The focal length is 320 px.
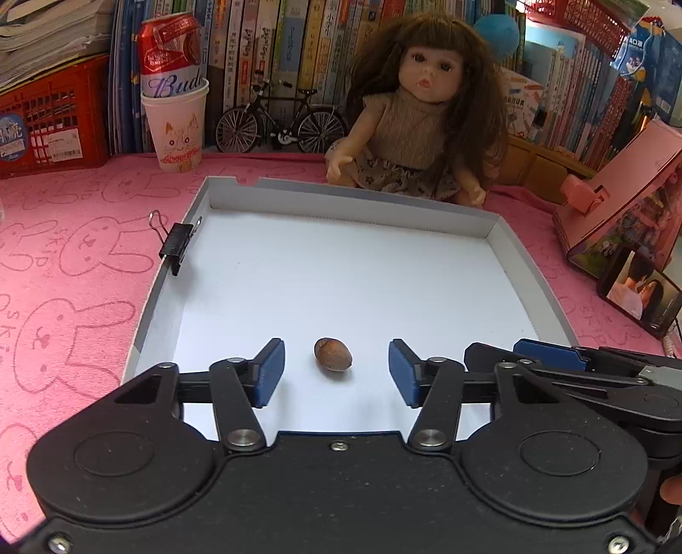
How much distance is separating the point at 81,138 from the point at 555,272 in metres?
0.623

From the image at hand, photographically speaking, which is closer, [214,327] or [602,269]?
[214,327]

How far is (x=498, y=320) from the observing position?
0.246 meters

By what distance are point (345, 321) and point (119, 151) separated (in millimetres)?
378

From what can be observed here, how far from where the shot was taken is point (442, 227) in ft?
1.035

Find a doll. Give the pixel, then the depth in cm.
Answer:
[420,114], 30.6 cm

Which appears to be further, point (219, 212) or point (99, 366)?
point (219, 212)

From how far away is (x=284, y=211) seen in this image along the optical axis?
28.8cm

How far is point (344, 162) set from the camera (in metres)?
0.299

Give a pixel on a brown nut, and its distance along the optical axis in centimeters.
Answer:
(333, 353), 18.0 centimeters

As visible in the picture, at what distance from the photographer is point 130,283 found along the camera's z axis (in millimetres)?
203

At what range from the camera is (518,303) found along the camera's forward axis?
0.266m

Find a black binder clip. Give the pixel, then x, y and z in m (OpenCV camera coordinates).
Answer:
[175, 246], at (-0.108, -0.014, 0.190)

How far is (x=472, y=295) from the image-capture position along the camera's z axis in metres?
0.263

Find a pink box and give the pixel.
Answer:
[627,205]

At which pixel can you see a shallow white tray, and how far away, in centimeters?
(342, 264), 25.8 centimeters

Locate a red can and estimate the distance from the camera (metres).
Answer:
[170,53], 0.222 metres

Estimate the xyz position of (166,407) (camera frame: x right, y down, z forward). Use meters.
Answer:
(-0.044, 0.035, 0.067)

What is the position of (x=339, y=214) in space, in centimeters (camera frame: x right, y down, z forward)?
(0.1, -5.1, 29.6)

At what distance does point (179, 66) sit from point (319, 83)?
0.189 metres

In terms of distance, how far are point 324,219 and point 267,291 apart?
10.3 centimetres

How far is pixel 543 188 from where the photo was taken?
0.454 meters

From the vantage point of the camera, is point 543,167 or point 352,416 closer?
point 352,416
